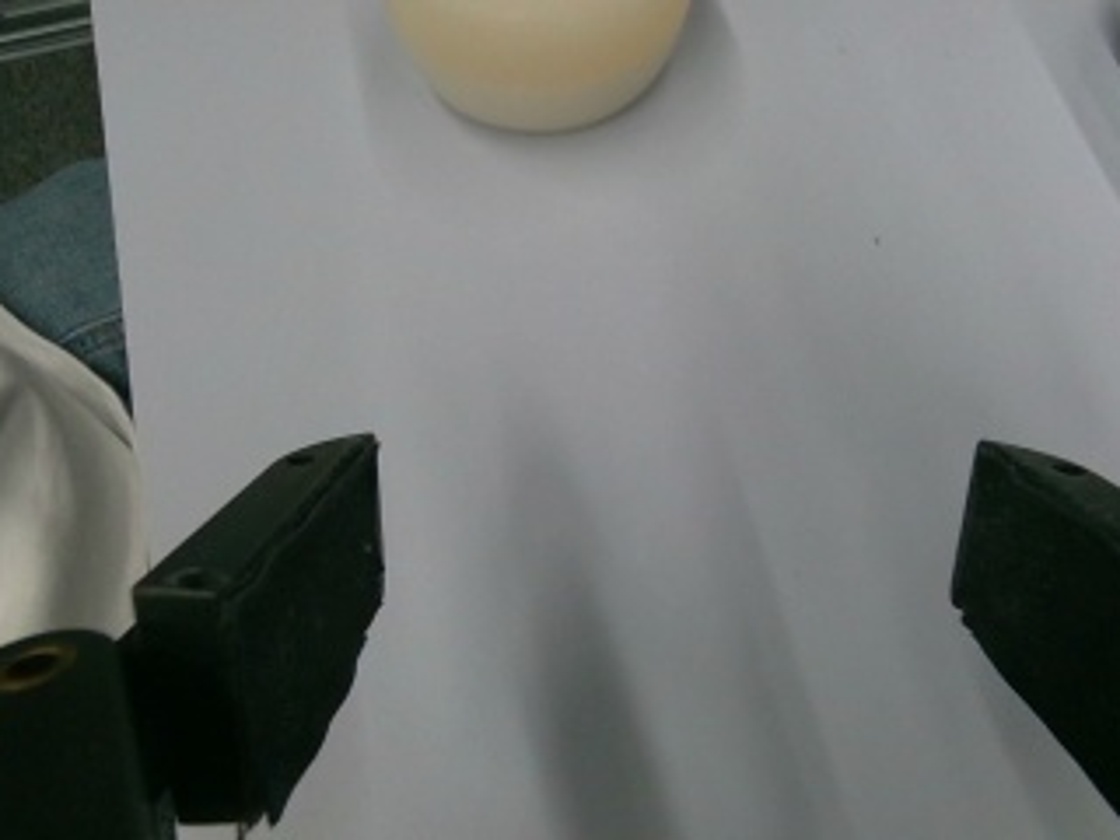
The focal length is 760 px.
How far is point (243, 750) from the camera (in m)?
0.063
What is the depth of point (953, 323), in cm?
15.6
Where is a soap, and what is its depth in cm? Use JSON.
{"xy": [540, 54], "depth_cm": 14.2}
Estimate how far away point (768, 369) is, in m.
0.154
